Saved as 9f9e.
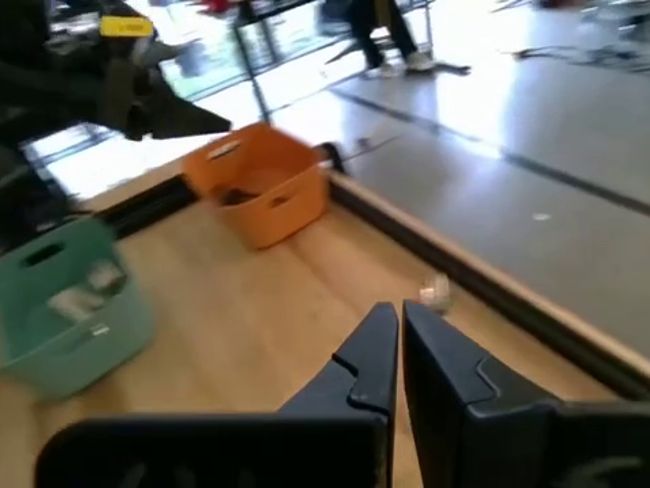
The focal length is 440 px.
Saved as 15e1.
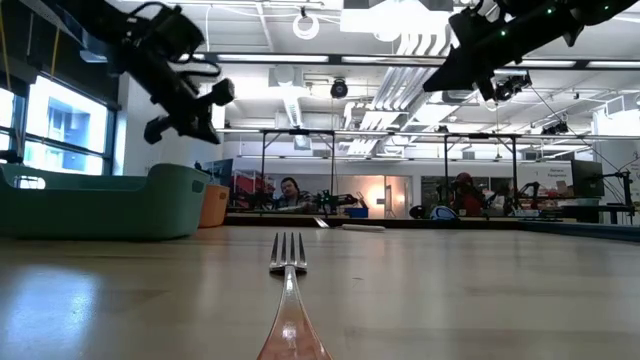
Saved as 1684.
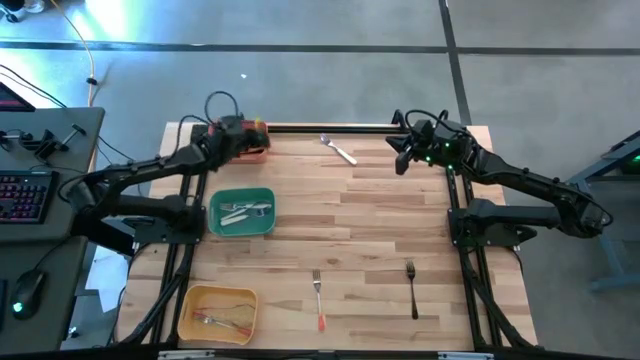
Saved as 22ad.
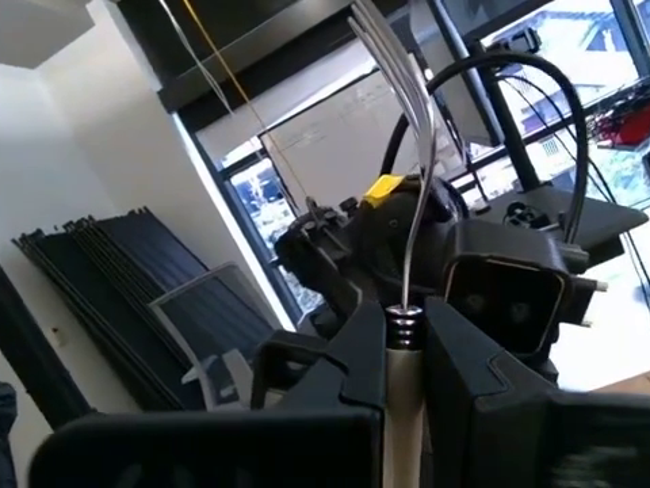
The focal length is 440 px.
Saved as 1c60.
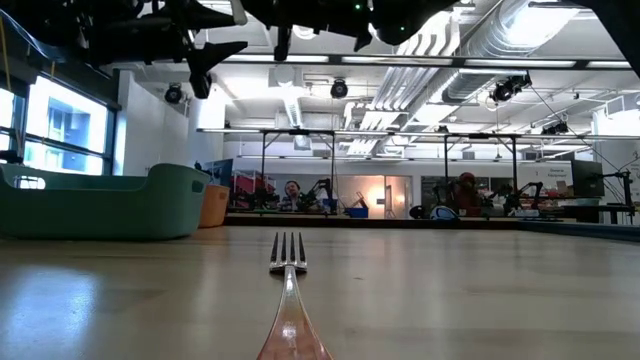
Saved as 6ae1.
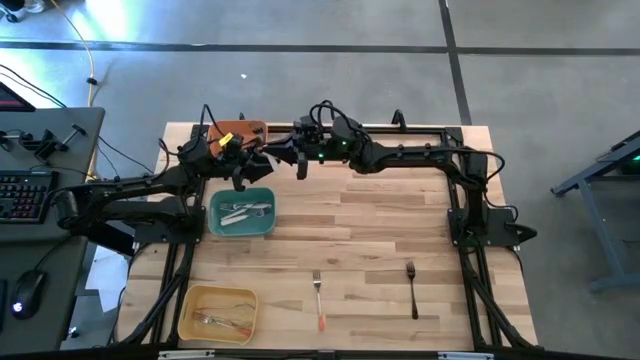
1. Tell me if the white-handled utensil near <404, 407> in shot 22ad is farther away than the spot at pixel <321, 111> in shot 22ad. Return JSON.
{"answer": false}
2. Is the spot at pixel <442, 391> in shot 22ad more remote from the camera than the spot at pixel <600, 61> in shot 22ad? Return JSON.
{"answer": false}
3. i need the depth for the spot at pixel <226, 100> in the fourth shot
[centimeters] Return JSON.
{"answer_cm": 328.6}
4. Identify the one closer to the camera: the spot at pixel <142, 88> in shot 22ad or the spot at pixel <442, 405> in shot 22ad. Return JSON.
{"answer": "spot at pixel <442, 405> in shot 22ad"}
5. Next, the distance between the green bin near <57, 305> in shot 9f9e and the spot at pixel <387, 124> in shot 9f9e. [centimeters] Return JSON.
{"answer_cm": 233.8}
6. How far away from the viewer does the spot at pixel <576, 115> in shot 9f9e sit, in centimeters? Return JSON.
{"answer_cm": 221.7}
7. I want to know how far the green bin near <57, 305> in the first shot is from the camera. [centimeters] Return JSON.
{"answer_cm": 55.7}
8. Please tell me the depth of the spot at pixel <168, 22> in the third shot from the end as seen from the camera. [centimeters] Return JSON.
{"answer_cm": 328.0}
